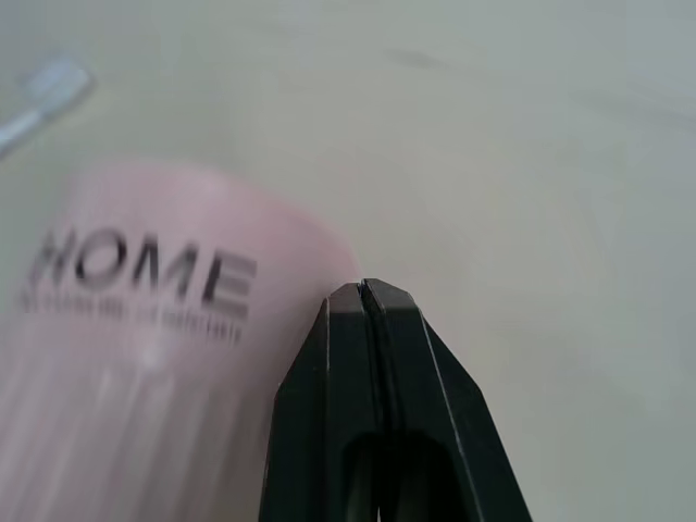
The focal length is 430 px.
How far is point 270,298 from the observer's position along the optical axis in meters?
0.09

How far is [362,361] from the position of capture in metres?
0.06

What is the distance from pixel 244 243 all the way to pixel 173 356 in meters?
0.03

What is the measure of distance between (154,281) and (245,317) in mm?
19

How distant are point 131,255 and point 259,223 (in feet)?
0.09

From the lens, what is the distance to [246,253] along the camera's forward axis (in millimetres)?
90

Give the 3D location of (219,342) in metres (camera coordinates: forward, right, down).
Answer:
(0.080, -0.023, 0.016)

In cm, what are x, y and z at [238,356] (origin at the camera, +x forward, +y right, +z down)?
(8.0, -1.9, 1.9)

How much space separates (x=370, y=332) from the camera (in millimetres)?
74

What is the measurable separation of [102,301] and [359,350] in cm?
5.4

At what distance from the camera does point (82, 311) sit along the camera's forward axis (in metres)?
0.09

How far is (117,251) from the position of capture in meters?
0.09

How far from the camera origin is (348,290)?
8.1 centimetres

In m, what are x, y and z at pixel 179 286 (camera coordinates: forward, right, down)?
(0.083, -0.031, 0.006)

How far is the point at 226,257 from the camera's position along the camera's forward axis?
92 millimetres

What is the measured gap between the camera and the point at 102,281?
87mm
